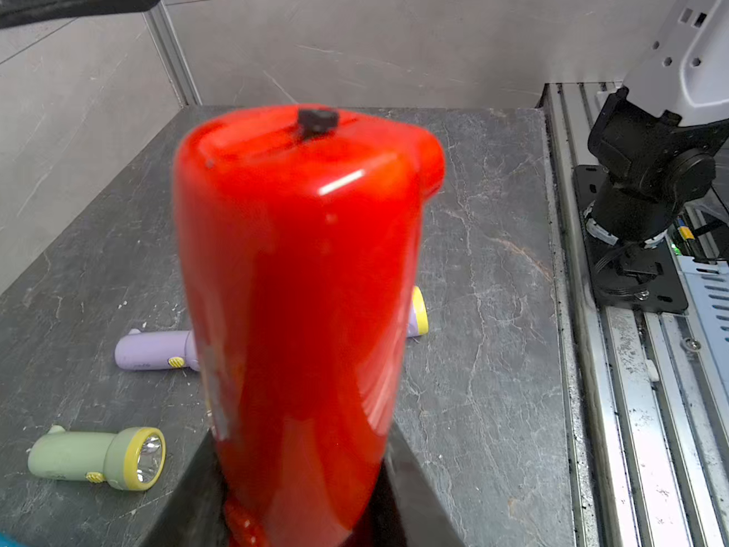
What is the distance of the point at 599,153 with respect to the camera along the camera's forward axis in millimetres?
383

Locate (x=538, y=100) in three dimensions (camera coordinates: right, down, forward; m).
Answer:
(0.296, -0.285, 0.689)

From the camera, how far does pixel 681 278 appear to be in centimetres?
42.9

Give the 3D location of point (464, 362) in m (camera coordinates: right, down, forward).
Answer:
(0.091, 0.077, 0.387)

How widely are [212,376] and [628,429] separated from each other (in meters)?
0.38

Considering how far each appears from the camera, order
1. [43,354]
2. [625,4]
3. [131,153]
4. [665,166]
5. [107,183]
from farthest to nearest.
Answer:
[131,153], [107,183], [625,4], [43,354], [665,166]

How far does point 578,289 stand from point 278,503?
0.43 m

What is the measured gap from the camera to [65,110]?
520mm

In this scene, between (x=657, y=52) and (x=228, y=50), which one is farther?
(x=228, y=50)

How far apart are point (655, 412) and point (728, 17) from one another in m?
0.28

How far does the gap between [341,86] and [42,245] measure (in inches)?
23.54

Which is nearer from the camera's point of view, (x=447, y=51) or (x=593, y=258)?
(x=593, y=258)

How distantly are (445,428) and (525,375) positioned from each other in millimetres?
89

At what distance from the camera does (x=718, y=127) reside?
340 mm

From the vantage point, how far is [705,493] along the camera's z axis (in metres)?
0.33

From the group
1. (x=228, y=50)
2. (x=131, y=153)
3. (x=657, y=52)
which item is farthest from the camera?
(x=228, y=50)

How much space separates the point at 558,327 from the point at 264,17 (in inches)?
26.35

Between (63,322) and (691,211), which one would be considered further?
(691,211)

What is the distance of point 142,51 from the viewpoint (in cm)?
64.4

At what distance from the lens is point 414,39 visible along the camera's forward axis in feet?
2.10

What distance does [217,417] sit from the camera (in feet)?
0.20

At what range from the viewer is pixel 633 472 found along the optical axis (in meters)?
0.34

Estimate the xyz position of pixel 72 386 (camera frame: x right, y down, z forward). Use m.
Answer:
(-0.328, 0.120, 0.384)
